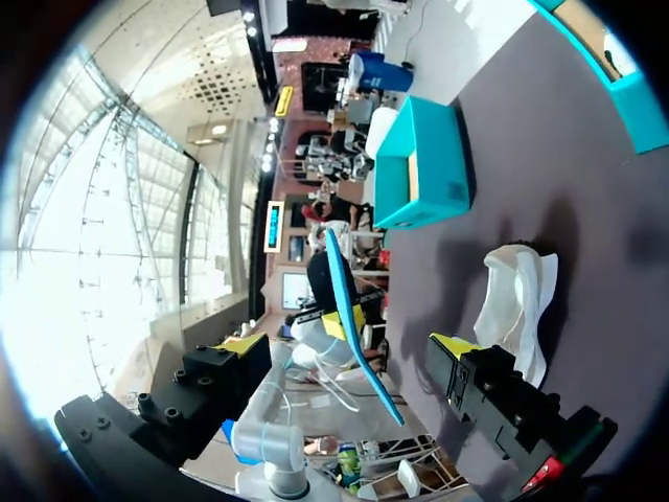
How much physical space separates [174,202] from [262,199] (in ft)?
10.378

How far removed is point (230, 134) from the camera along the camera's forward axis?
5.172m

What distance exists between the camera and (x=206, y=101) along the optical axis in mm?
4216

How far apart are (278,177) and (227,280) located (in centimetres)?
386.0

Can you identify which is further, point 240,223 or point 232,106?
point 240,223

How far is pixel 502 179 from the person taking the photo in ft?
1.101

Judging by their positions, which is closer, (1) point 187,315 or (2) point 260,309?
(1) point 187,315

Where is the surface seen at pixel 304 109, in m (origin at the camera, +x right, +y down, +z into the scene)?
(-1.347, -4.484, 5.495)

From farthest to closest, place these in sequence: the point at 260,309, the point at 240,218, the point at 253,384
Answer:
the point at 260,309, the point at 240,218, the point at 253,384

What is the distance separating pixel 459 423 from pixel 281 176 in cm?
769.0

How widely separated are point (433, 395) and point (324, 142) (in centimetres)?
473.7

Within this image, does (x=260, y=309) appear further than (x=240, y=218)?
Yes

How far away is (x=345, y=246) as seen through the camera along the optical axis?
280.9cm

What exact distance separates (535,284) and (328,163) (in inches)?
199.05

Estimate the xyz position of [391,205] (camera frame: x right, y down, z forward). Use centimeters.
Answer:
(15.6, -19.1, 78.9)

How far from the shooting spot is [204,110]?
436.0cm

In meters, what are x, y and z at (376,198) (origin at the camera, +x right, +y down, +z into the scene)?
(0.101, -0.216, 0.783)

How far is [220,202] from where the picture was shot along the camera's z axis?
576.4 centimetres

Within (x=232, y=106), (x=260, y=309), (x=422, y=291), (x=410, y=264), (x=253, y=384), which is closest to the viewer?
(x=253, y=384)

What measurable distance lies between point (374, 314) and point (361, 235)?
98.5cm

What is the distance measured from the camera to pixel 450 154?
17.36 inches

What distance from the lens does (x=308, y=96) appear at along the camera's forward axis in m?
5.150

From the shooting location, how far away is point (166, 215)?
13.456ft
